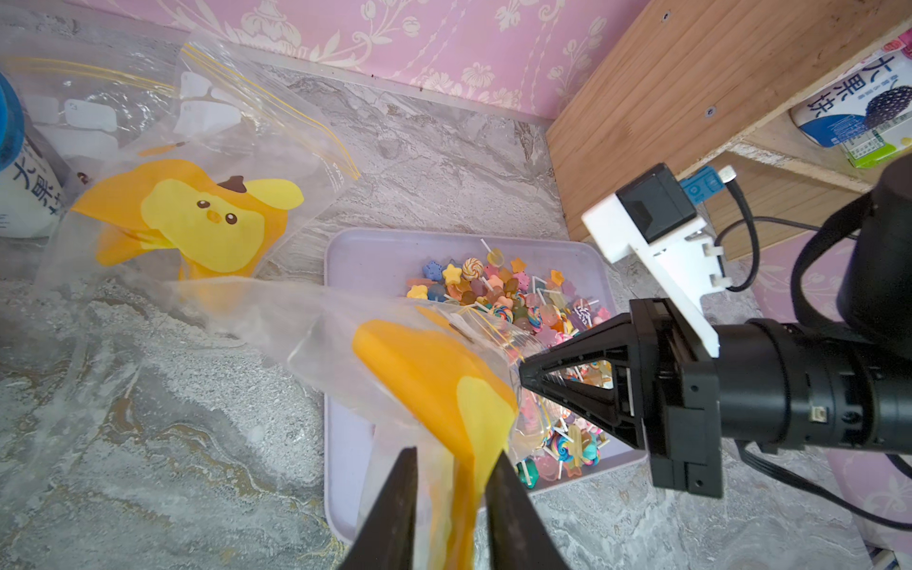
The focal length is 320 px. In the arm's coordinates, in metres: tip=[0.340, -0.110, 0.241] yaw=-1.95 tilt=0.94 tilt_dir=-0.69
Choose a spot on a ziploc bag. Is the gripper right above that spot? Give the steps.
Ziploc bag: pixel (201, 196)
Where the gripper would land: (452, 461)
Offset right in the image ~ -0.131 m
Offset up in the image ~ 0.144 m
Image right, in the arm's axes = (cos(yaw), sin(yaw)) = (cos(-1.95), sin(-1.95)) = (-0.370, -0.929)
Image up, in the arm's axes = (-sin(yaw), cos(yaw)) = (0.929, -0.370)
Move = offset right * image right + offset up * image up = -0.131 * (-0.370, -0.929) + 0.144 * (0.929, -0.370) = (0.182, 0.068) m
Goal = tip + move = (0.340, -0.110) + (0.182, 0.068) = (0.522, -0.042) m
Distance to move = sqrt(0.182**2 + 0.068**2) = 0.194 m
Lined up (within 0.02 m)? 0.194 >= 0.02, so no
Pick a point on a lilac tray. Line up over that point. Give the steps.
Lilac tray: pixel (384, 254)
Where the gripper would land: (452, 461)
Offset right in the image ~ 0.010 m (measured in the arm's xy plane; from this camera angle, the point appears left of the landing spot)
Offset up in the image ~ 0.174 m
Image right, in the arm's axes = (cos(yaw), sin(yaw)) = (cos(-1.95), sin(-1.95)) = (-0.370, -0.929)
Image up, in the arm's axes = (-sin(yaw), cos(yaw)) = (0.929, -0.370)
Move = offset right * image right + offset up * image up = 0.010 * (-0.370, -0.929) + 0.174 * (0.929, -0.370) = (0.158, -0.074) m
Goal = tip + move = (0.340, -0.110) + (0.158, -0.074) = (0.498, -0.184) m
Distance to move = sqrt(0.158**2 + (-0.074)**2) = 0.174 m
Lined up already (within 0.02 m)? 0.174 >= 0.02, so no
